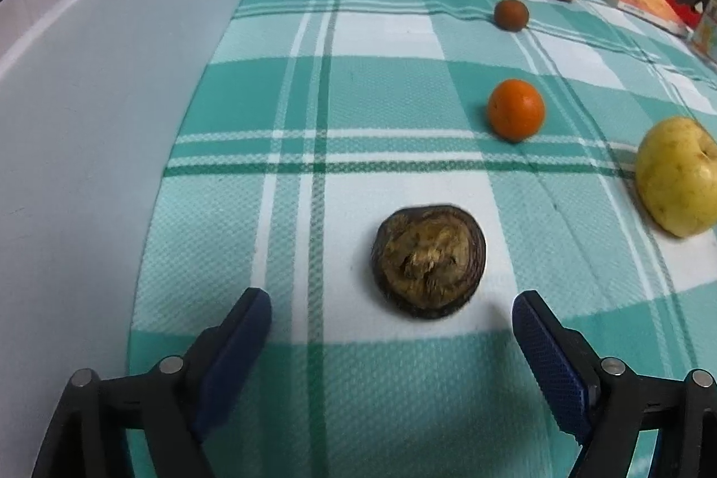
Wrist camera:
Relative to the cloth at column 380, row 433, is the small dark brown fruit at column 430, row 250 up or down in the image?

up

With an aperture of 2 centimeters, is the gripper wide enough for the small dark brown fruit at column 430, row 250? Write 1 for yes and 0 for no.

0

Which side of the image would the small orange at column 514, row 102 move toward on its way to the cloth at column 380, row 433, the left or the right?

left

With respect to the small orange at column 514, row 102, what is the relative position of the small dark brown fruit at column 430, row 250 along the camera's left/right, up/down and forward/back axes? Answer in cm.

4.9 to the left, 6.6 down, 4.9 back

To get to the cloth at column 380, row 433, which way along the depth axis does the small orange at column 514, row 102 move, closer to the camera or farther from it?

closer

